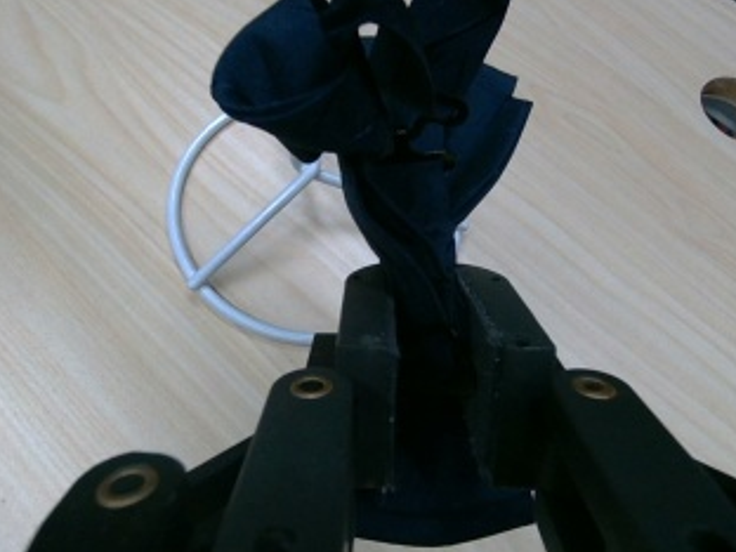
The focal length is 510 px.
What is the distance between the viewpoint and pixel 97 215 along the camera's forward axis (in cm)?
23.4

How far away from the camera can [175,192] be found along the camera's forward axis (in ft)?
0.780

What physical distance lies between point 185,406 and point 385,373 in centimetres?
15.3

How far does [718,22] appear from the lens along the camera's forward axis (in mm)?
324

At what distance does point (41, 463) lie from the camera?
0.192 meters

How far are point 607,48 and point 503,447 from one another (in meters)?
0.307

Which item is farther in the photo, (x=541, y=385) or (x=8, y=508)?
(x=8, y=508)

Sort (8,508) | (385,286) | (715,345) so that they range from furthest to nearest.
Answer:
1. (715,345)
2. (8,508)
3. (385,286)

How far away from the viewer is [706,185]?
0.897ft

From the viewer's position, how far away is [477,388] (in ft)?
0.277

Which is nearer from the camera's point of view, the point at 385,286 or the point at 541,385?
the point at 541,385

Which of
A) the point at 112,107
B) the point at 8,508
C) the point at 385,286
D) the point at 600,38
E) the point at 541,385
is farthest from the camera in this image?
the point at 600,38

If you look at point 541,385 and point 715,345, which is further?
point 715,345

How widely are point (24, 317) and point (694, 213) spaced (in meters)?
0.322

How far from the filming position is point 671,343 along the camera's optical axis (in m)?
0.235

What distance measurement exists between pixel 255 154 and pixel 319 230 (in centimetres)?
5.2

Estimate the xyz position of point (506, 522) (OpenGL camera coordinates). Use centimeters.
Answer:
(2.5, -4.4, -9.1)

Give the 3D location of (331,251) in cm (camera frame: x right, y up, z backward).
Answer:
(-1.7, 1.1, -23.9)

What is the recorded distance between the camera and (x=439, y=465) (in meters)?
0.092

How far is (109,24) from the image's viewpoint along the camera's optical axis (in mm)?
279

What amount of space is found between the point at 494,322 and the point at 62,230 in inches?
8.53

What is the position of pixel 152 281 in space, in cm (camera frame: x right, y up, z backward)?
(-9.4, -0.3, -22.4)

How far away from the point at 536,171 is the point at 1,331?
0.841 feet
